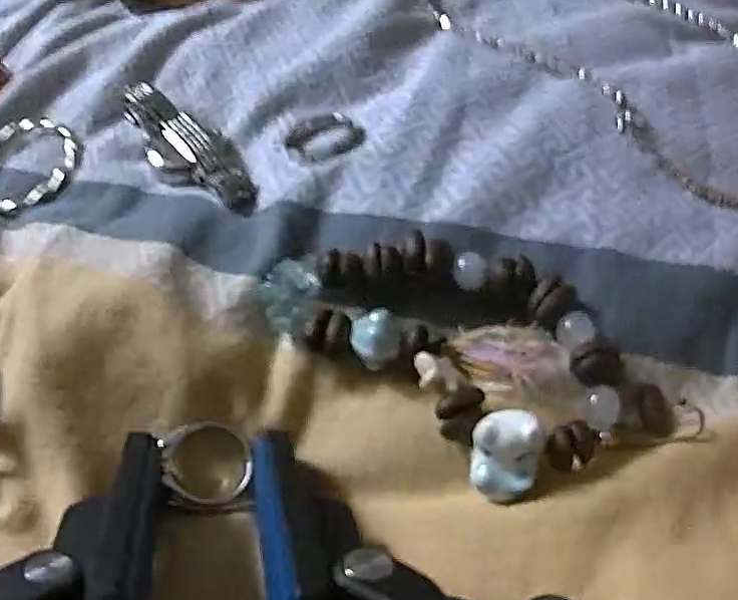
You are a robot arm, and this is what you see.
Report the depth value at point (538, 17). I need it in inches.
approx. 7.7 in
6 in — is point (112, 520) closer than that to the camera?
yes
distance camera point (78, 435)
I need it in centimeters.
approx. 11.0 cm
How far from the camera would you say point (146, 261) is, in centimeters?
approx. 14.2 cm
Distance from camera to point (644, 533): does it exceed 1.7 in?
yes
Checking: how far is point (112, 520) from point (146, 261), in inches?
approx. 2.9 in
